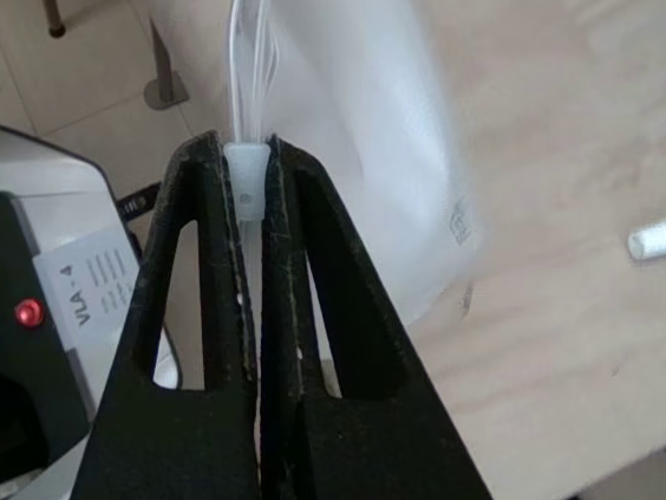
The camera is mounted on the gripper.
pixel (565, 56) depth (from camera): 29.6cm
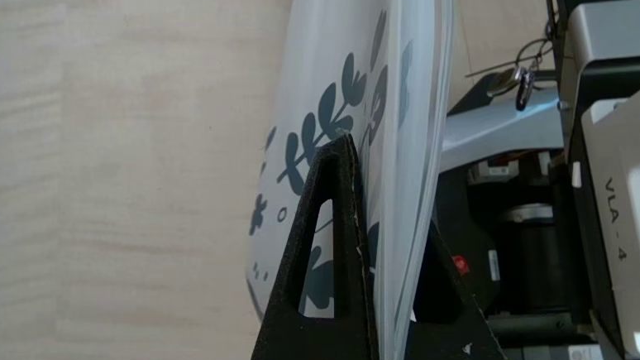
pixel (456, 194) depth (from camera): 76.7cm
